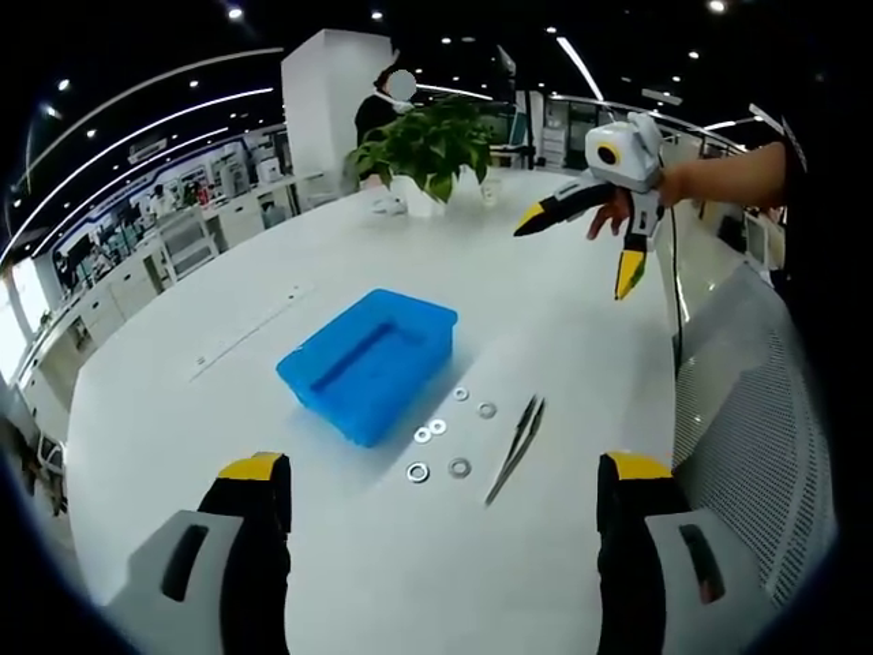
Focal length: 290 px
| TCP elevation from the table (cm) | 11.4 |
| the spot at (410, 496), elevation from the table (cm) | 0.0 |
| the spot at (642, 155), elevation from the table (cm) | 23.3 |
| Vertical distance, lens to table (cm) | 23.3 |
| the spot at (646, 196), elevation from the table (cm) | 19.0 |
